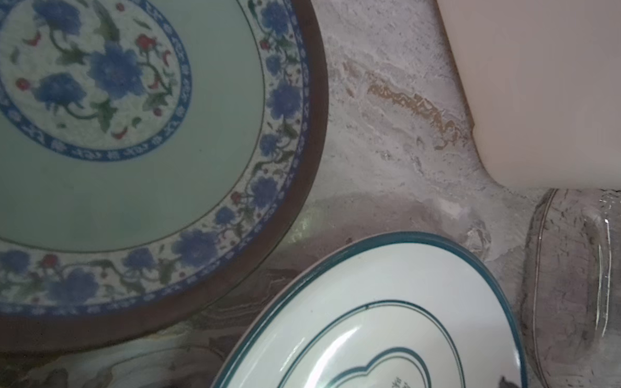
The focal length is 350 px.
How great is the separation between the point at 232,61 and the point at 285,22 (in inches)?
0.98

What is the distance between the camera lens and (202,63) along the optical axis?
130mm

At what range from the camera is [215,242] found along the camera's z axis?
0.12 meters

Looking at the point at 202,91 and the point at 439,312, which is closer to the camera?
the point at 202,91

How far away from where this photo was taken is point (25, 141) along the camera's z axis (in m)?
0.11

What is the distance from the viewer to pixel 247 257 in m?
0.12

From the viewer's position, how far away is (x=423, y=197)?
18.0 cm

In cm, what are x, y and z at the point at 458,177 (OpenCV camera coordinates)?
(8.3, -0.8, 19.2)

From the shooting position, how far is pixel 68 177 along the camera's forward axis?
0.11 m

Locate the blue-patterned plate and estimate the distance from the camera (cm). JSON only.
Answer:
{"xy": [56, 110], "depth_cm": 11.1}

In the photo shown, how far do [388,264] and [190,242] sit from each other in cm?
8.0

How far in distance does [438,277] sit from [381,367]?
0.154 feet

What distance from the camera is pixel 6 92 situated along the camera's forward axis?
0.350 ft

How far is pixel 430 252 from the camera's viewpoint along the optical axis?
15.7 cm

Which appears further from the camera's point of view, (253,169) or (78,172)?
(253,169)

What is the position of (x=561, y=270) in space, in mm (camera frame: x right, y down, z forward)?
(177, 51, 233)

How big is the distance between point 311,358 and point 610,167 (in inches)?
5.73

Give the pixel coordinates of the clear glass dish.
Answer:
(584, 301)

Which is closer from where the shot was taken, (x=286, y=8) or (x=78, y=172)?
(x=78, y=172)
